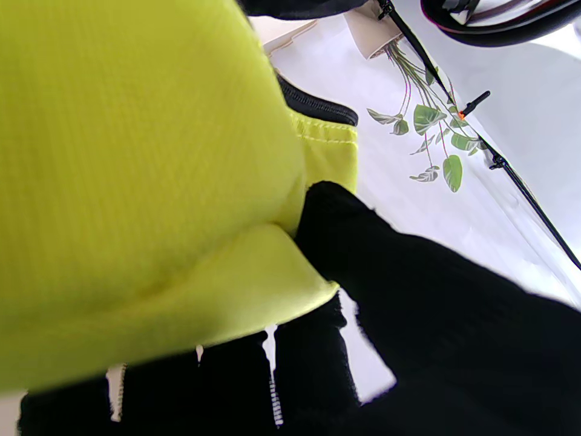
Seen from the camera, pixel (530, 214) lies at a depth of 992 mm.
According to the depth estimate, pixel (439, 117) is 960 mm from the camera.
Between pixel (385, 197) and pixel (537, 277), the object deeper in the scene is pixel (537, 277).
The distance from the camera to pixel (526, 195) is 1017 mm.
